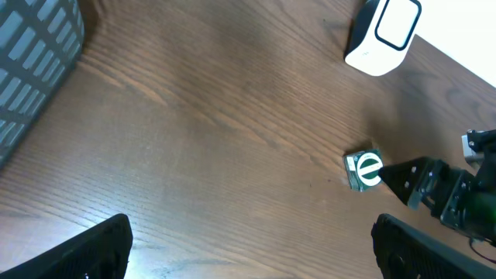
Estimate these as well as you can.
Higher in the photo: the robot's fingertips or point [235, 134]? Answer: Point [235, 134] is higher in the photo.
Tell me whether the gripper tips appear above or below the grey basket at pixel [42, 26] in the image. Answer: In the image, the gripper tips are below the grey basket at pixel [42, 26].
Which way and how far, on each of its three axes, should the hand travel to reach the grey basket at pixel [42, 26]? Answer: Move 166mm to the left, 66mm up and 149mm forward.
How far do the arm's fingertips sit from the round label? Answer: Roughly 398mm.
